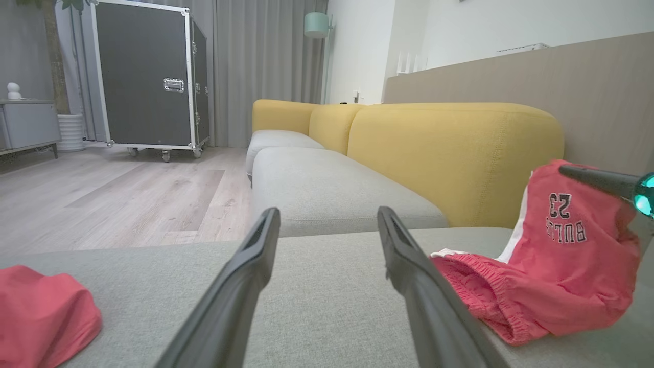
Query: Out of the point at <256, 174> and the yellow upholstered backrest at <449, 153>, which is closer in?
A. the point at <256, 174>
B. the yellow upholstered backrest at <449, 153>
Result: B. the yellow upholstered backrest at <449, 153>
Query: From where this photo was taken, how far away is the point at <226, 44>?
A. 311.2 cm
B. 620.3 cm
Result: A. 311.2 cm
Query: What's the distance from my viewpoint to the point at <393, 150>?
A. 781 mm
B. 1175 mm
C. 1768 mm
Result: B. 1175 mm
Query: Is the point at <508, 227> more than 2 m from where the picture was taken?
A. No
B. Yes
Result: A. No
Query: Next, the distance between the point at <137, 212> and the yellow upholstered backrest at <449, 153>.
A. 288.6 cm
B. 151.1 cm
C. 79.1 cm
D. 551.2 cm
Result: B. 151.1 cm
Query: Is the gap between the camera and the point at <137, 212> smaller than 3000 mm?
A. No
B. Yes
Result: B. Yes
